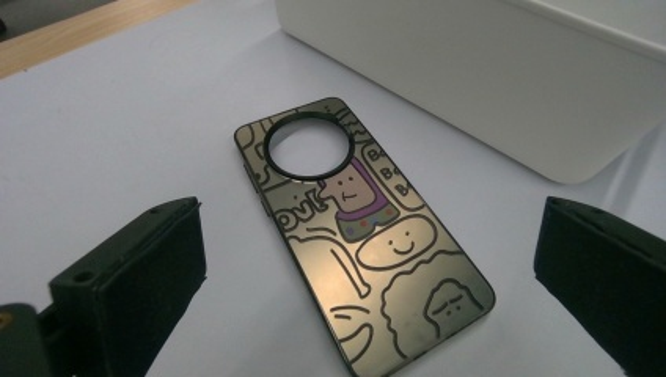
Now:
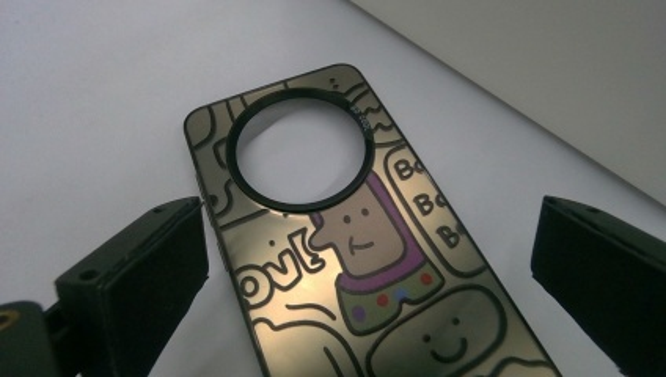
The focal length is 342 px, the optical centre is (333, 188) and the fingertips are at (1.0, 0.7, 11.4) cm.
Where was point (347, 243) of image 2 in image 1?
[341, 195]
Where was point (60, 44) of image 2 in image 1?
[142, 94]
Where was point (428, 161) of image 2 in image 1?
[389, 153]
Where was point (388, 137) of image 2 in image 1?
[363, 138]
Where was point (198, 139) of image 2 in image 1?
[244, 143]
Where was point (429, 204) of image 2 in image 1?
[389, 173]
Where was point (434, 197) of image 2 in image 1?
[392, 169]
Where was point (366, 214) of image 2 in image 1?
[351, 179]
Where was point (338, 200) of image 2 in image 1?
[334, 173]
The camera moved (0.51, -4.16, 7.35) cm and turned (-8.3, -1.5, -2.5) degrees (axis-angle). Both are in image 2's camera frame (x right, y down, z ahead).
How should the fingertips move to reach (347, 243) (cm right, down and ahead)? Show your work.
In image 1: (341, 195)
Lens distortion: small
Without the rotation = (341, 195) rotated by (8.3, 1.5, 2.5) degrees = (351, 146)
Disparity in y = 146 - 243 = -97 px
Pixels from centre = 146 - 188 = -42 px
Depth = (focal length * move down - pixels from centre * move ahead) / disparity = (342 * (-4.16) - (-42) * 7.35) / (-97) = (-1422.72 - (-308.7)) / (-97) = -1114.02 / (-97) = 11.5 cm
Right of the camera = (x - centre x) * depth / focal length = (347 - 333) * 11.5 / 342 = 0.5 cm
Down from the camera = (y - centre y) * depth / focal length = (243 - 188) * 11.5 / 342 = 1.8 cm
Offset = (right, down, depth) - fingertips = (0.5, 1.8, 11.5) - (1.0, 0.7, 11.4) = (-0.5, 1.1, 0.1) cm
Is that point where the fingertips would close? maybe
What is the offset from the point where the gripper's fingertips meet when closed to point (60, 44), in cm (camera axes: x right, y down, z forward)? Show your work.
In image 1: (142, 94)
Lens distortion: small
Without the rotation = (142, 94) rotated by (8.3, 1.5, 2.5) degrees = (149, 31)
Disparity in x = 149 - 60 = 89 px
Pixels from centre = 149 - 333 = -184 px
Depth = (focal length * move right - pixels from centre * move ahead) / disparity = (342 * 0.51 - (-184) * 7.35) / 89 = (174.42 - (-1352.4)) / 89 = 1526.82 / 89 = 17.2 cm
Right of the camera ≈ -13.9 cm
Down from the camera ≈ -7.3 cm
Offset = (right, down, depth) - fingertips = (-13.9, -7.3, 17.2) - (1.0, 0.7, 11.4) = (-14.9, -8.0, 5.8) cm
Is that point where the fingertips would close? no
